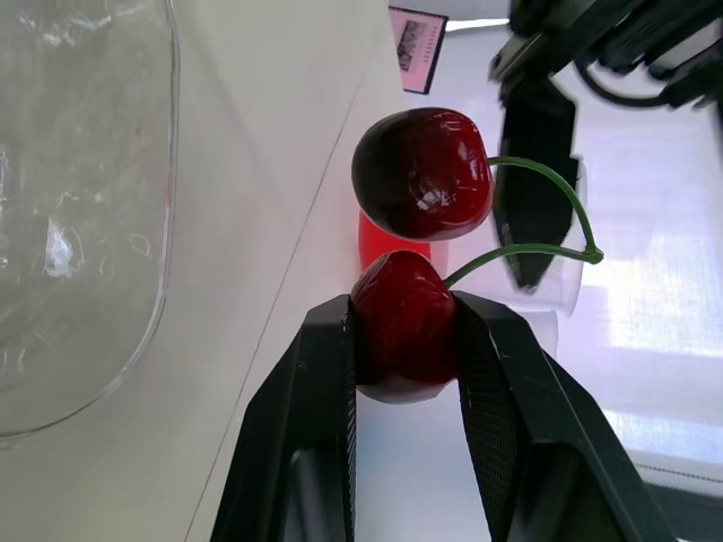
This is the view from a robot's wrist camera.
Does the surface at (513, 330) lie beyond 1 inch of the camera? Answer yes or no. yes
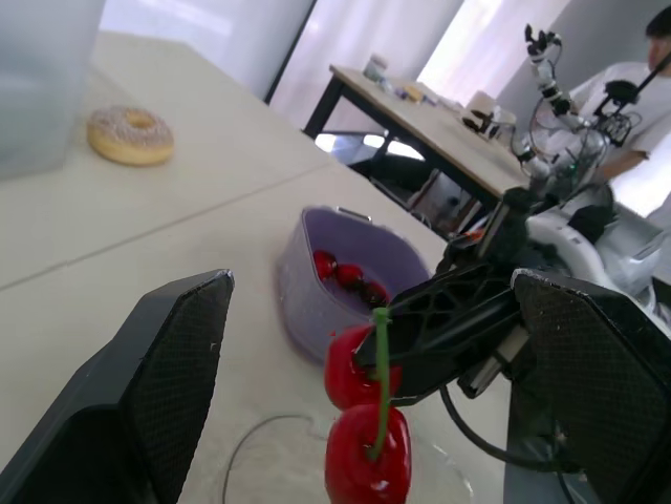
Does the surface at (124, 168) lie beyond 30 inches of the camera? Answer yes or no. no
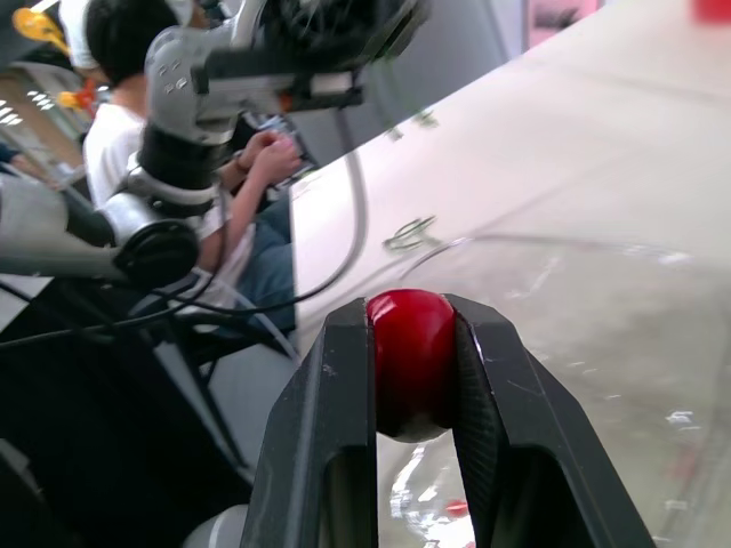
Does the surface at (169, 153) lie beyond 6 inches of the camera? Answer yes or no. yes
